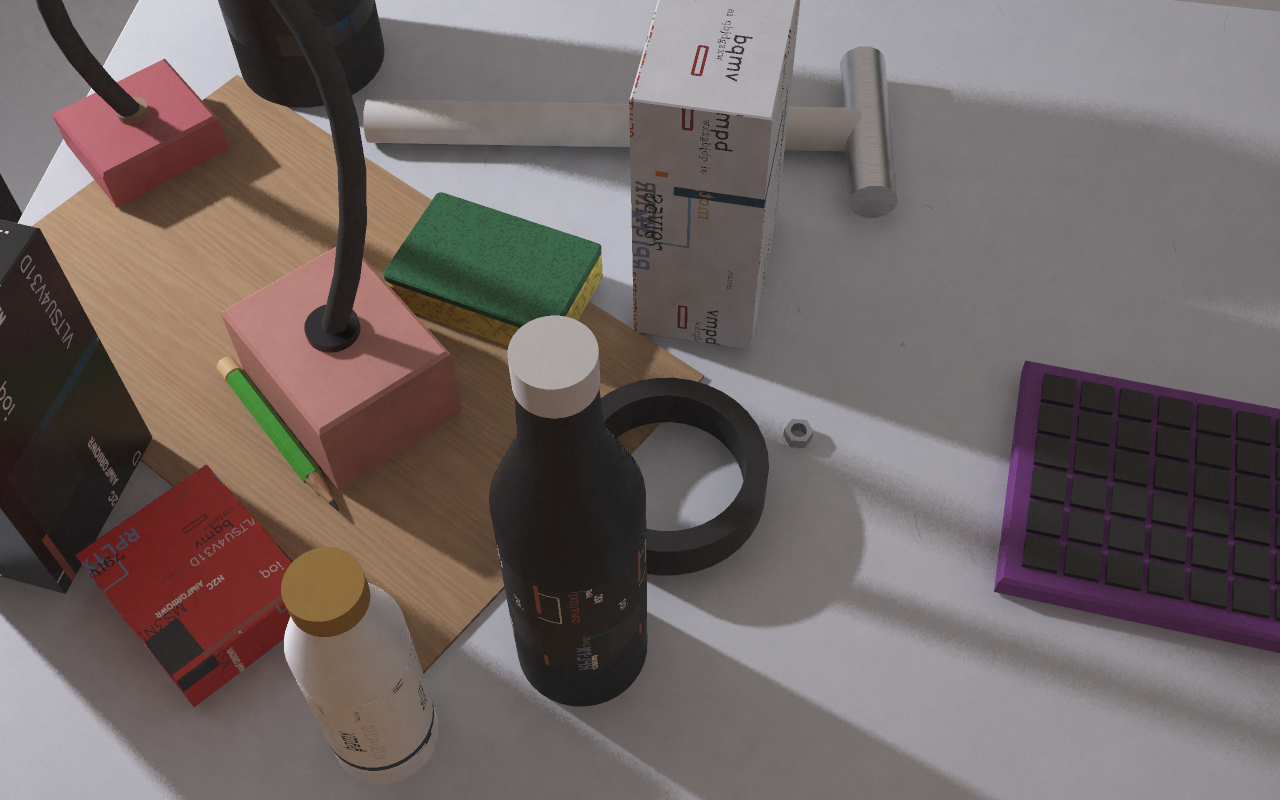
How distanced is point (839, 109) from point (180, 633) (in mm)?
455

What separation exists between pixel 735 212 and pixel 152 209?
13.83 inches

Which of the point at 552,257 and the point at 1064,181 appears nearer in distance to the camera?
the point at 552,257

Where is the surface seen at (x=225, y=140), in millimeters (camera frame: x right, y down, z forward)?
(-239, -150, 829)

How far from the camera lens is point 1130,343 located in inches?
29.81

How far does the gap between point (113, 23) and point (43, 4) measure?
1.678 metres

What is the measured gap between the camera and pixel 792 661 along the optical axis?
2.161ft

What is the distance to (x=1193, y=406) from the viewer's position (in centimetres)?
71.8

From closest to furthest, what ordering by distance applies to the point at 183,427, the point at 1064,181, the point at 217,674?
the point at 217,674
the point at 183,427
the point at 1064,181

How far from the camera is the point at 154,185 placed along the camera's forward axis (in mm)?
817

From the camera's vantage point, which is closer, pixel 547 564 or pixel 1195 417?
pixel 547 564

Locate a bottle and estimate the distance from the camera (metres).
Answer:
(570, 523), 0.521 metres

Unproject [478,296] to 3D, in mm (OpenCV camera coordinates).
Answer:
(-83, -53, 741)

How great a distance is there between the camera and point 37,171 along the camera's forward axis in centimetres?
208.1

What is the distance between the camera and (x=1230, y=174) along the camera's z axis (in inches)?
32.41

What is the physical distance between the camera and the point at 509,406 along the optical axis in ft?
2.412

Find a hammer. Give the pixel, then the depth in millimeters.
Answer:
(611,127), 819 millimeters

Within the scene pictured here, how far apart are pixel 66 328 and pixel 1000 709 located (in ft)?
1.463

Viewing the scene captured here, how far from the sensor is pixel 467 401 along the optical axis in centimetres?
73.7
